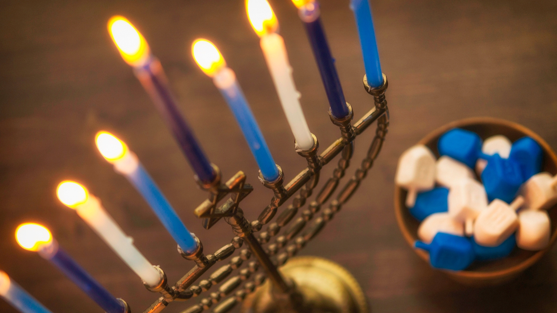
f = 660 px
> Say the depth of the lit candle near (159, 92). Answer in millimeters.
285mm
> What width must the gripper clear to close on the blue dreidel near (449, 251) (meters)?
0.03m
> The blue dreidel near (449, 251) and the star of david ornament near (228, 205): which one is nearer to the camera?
The star of david ornament
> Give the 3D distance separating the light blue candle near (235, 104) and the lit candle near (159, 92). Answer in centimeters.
5cm
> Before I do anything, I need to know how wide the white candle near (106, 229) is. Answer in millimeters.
11mm
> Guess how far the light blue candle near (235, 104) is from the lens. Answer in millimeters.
318mm
